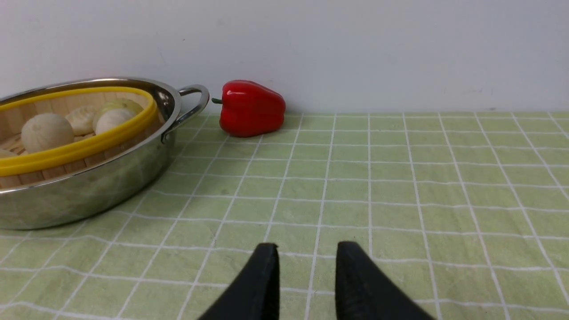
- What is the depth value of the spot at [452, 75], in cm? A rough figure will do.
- About 54cm
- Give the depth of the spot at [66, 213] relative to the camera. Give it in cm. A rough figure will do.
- About 39cm
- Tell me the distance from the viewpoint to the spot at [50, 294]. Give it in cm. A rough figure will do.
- About 33cm
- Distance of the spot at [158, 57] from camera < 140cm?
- Yep
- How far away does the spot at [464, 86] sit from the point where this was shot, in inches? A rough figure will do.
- About 21in
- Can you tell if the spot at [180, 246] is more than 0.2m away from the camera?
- Yep
